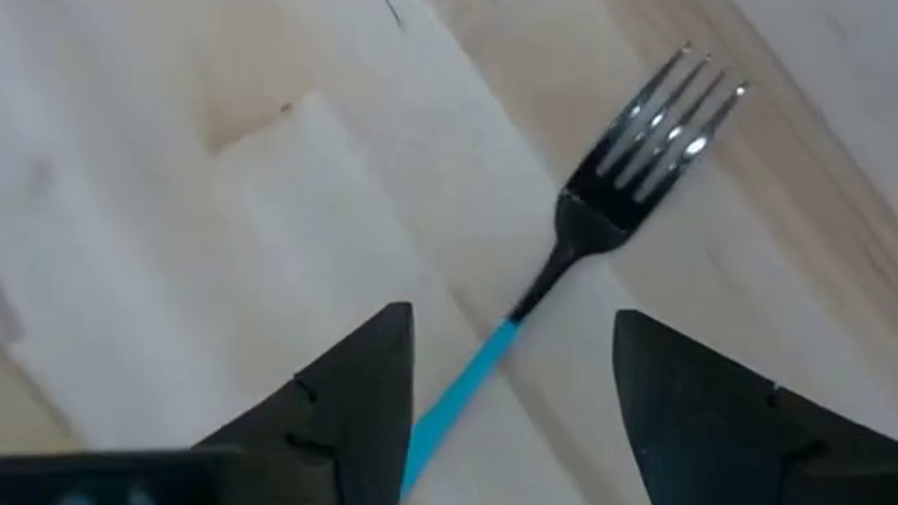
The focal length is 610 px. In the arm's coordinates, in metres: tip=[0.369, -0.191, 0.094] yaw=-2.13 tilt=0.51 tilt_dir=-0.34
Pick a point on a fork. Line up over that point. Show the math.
Fork: at (590, 219)
Where the gripper would land: (530, 328)
Error right in the image ≈ 0.019 m
Error up in the image ≈ 0.033 m
Image right, in the arm's axes = (cos(yaw), sin(yaw)) = (cos(-2.13), sin(-2.13)) = (-0.531, -0.848)
Image up, in the arm's axes = (-sin(yaw), cos(yaw)) = (0.848, -0.531)
Move = error right × image right + error up × image up = 0.019 × (-0.531, -0.848) + 0.033 × (0.848, -0.531) = (0.018, -0.034) m
New position = tip + move = (0.369, -0.191) + (0.018, -0.034) = (0.387, -0.225) m
Length of the move = √(0.018² + (-0.034)²) = 0.038 m
Already lined up (within 0.02 m)? 0.038 ≥ 0.02, so no
